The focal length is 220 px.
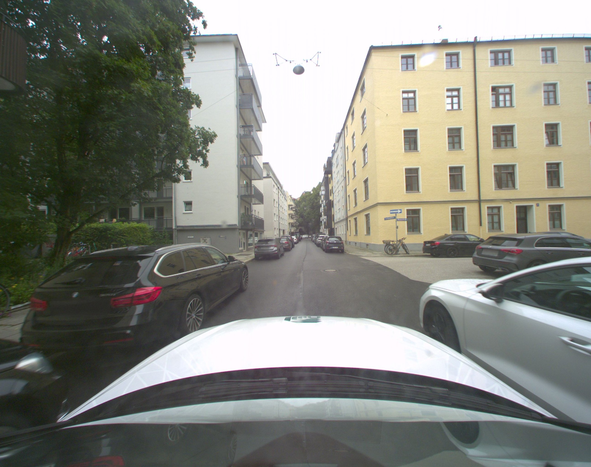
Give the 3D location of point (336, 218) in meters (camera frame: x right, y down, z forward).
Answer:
(6.79, -2.54, 40.73)

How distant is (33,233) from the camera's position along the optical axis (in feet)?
19.1

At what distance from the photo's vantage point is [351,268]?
932cm

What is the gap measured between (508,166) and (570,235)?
14912mm

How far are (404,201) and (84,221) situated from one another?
62.0 feet

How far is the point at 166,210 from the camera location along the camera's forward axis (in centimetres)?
2148

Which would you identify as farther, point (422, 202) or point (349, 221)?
point (349, 221)

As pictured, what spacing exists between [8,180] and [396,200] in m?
19.3

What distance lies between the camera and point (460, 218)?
18392 mm

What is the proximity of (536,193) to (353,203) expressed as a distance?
602 inches

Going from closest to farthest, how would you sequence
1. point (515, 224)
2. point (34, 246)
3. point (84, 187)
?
point (34, 246) → point (84, 187) → point (515, 224)

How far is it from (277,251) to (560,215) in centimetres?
2261

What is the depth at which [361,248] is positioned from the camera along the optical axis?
878 inches

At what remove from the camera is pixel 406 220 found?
15722 millimetres

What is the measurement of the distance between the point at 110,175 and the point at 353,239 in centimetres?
2348

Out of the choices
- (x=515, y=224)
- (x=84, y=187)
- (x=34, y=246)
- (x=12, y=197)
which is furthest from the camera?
(x=515, y=224)

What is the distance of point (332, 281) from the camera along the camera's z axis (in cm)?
700

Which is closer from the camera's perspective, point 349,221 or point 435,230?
point 435,230

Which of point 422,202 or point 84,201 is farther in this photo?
point 422,202

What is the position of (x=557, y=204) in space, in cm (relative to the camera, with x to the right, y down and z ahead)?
(2049, -216, 1760)

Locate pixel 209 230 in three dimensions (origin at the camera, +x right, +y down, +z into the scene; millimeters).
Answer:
(-7964, -156, 19466)

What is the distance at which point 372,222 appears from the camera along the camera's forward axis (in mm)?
19523

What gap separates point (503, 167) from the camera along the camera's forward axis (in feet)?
58.3
